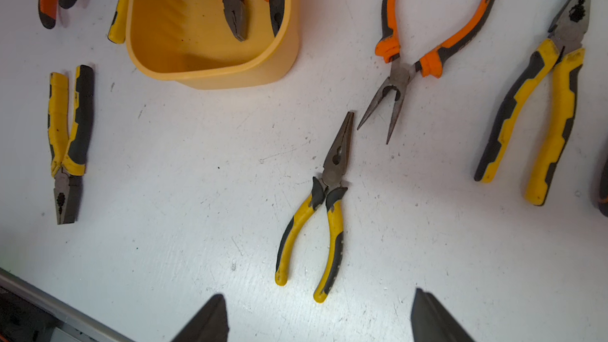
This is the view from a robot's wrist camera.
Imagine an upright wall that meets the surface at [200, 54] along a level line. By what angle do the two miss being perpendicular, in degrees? 3
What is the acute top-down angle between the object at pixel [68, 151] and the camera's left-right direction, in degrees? 85
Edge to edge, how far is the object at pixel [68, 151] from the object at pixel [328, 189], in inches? 9.7
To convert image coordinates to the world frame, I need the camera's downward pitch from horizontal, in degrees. 73
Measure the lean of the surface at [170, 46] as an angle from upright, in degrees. 12
